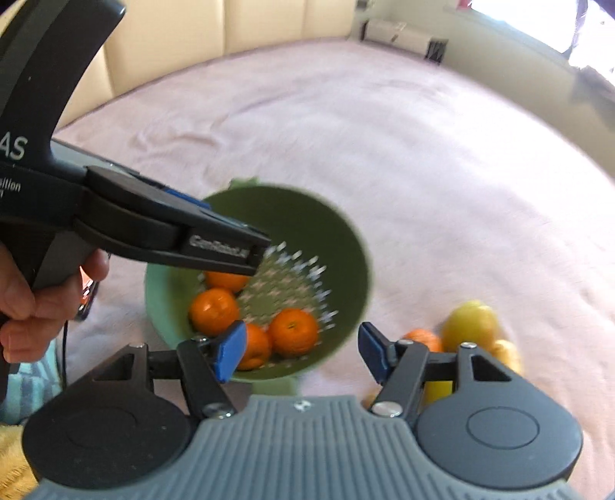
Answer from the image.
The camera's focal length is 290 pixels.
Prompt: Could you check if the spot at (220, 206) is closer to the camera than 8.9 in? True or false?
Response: false

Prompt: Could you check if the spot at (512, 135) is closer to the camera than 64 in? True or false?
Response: true

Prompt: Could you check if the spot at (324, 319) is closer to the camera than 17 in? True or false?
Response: true

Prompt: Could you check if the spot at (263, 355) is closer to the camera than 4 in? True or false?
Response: false

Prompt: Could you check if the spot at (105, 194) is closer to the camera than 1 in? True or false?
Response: false

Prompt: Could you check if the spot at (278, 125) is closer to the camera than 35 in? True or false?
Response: true

